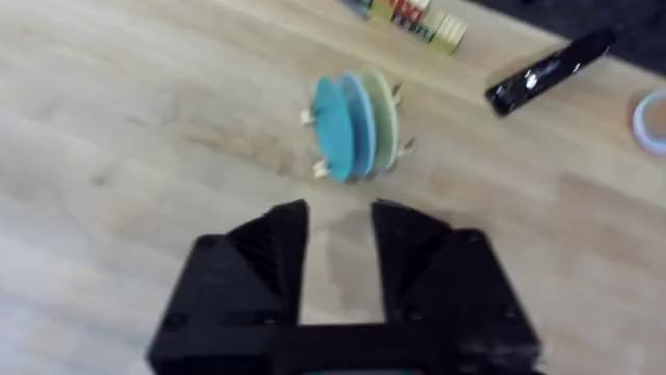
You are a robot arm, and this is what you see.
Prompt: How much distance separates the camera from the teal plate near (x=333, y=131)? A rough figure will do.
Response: 41 centimetres

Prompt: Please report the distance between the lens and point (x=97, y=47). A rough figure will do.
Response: 47 centimetres

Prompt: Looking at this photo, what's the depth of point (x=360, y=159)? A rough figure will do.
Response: 39 centimetres

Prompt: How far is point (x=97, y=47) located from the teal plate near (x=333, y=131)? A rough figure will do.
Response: 32 centimetres

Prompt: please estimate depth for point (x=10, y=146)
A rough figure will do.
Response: 45 centimetres

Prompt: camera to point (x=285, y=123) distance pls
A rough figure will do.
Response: 48 centimetres

